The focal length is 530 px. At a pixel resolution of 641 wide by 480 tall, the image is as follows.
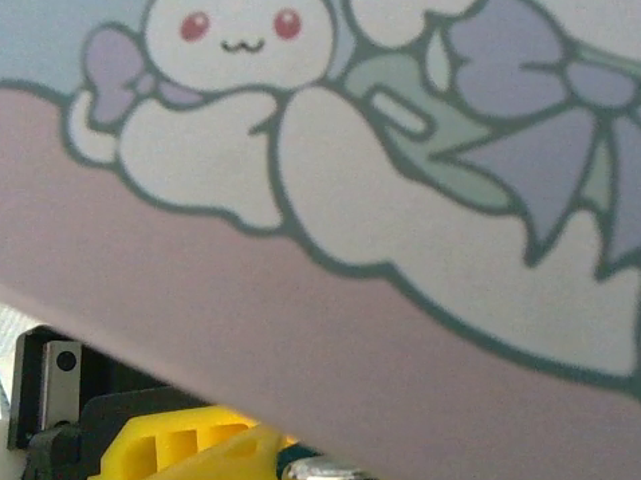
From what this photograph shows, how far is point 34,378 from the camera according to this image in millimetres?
156

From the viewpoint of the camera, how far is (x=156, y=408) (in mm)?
130

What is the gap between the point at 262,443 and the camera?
3.01 inches

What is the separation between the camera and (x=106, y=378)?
166 millimetres

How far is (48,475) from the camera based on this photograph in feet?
0.445

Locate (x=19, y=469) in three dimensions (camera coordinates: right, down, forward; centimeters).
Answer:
(-8.3, 6.4, 14.8)

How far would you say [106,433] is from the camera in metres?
0.133

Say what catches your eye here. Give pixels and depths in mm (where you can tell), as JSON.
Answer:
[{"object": "dark padlock", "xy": [330, 479], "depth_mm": 70}, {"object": "tin box", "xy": [465, 134]}]

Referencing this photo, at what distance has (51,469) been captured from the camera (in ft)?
0.444

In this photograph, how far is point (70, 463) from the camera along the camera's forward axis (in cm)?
13.5
